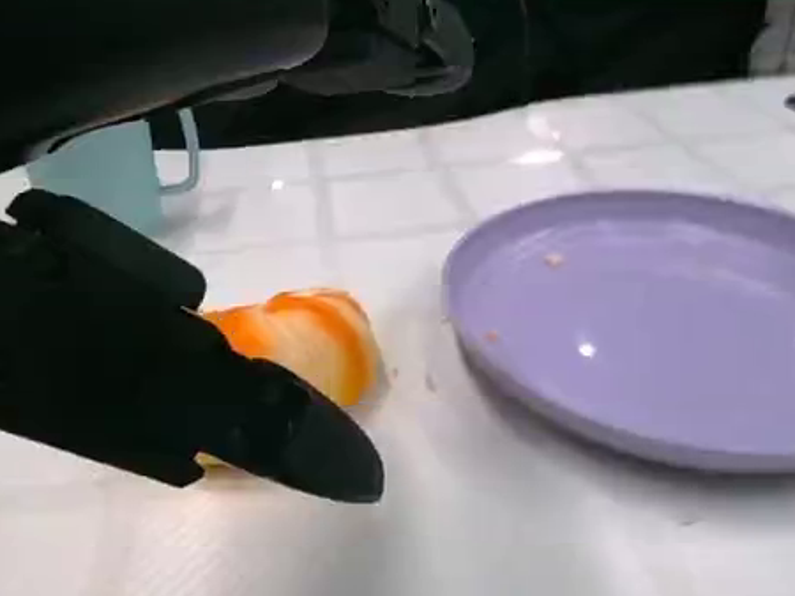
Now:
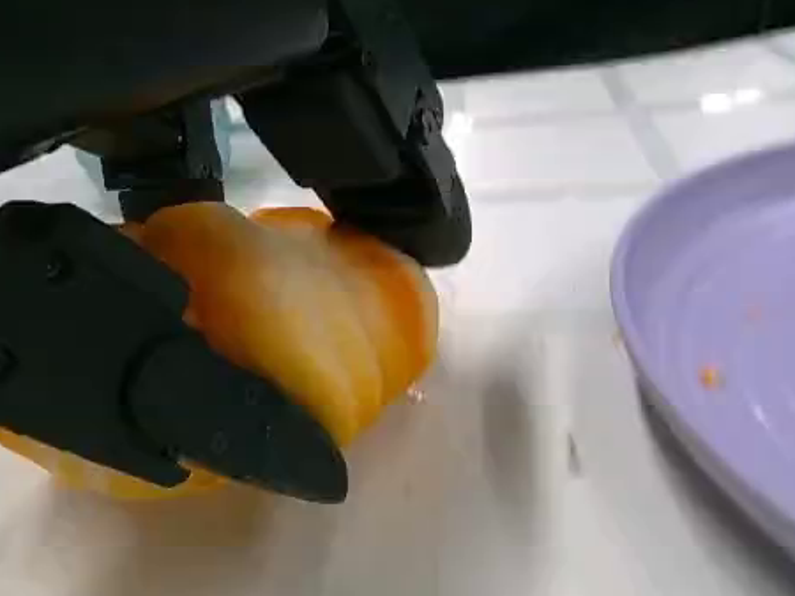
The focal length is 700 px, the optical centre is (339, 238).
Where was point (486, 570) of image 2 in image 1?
[395, 442]
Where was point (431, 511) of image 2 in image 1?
[361, 421]
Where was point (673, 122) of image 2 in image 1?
[465, 177]
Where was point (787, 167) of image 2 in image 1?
[528, 217]
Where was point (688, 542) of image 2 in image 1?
[487, 416]
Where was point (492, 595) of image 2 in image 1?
[400, 452]
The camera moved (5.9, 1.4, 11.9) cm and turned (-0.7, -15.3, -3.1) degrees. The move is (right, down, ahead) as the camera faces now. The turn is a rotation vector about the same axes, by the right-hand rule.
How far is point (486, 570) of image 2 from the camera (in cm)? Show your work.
In image 1: (395, 442)
Lens distortion: small
Corrected for the turn = (395, 442) rotated by (0.7, 15.3, 3.1) degrees = (579, 452)
Parallax in y = 452 - 570 = -118 px
Pixels from centre = 452 - 238 = 214 px
Depth = (focal length * move down - pixels from centre * move ahead) / parallax = (700 * 1.4 - 214 * 11.9) / (-118) = (980 - 2546.6) / (-118) = -1566.6 / (-118) = 13.3 cm
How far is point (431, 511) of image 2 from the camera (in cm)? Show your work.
In image 1: (361, 421)
Lens distortion: small
Corrected for the turn = (361, 421) rotated by (0.7, 15.3, 3.1) degrees = (543, 426)
Parallax in x = 543 - 431 = 112 px
Pixels from centre = 543 - 339 = 204 px
Depth = (focal length * move right - pixels from centre * move ahead) / parallax = (700 * 5.9 - 204 * 11.9) / 112 = (4130 - 2427.6) / 112 = 1702.4 / 112 = 15.2 cm
